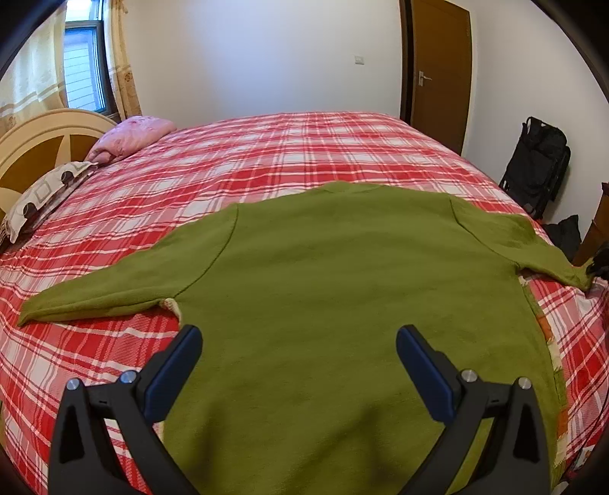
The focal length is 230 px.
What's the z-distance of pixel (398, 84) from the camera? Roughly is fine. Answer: 160 centimeters
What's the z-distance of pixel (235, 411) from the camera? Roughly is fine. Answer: 13 centimeters
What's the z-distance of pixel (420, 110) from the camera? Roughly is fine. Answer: 166 centimeters
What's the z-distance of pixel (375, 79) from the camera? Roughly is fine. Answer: 159 centimeters
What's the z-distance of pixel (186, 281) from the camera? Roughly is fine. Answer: 21 centimeters
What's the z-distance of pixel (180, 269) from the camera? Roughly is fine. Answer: 22 centimeters
